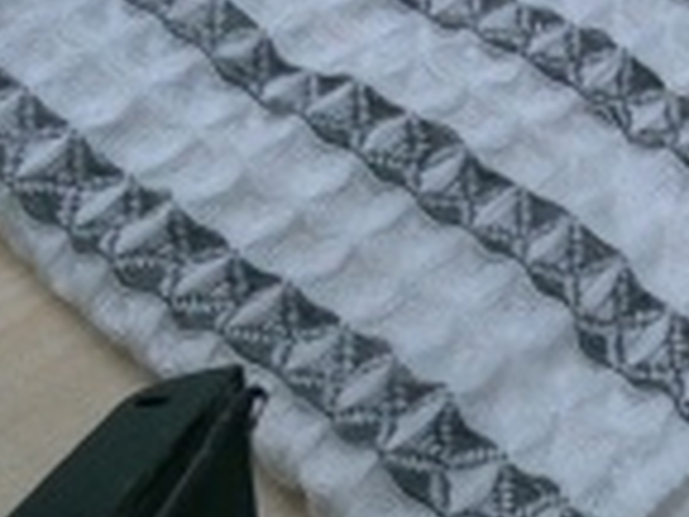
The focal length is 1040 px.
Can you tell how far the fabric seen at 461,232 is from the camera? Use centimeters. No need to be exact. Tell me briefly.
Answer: The z-distance from the camera to the fabric seen at 461,232 is 15 cm.
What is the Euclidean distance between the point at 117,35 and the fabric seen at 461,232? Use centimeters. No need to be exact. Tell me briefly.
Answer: Going straight from the point at 117,35 to the fabric seen at 461,232 covers 7 cm.
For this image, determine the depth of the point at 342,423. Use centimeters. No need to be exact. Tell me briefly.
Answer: From the viewpoint of this photo, the point at 342,423 is 13 cm away.
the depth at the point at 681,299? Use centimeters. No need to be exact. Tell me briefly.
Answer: In camera coordinates, the point at 681,299 has a depth of 14 cm.
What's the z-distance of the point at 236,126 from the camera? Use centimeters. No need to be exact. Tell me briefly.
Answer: In camera coordinates, the point at 236,126 has a depth of 17 cm.
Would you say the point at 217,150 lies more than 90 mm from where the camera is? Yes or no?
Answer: yes
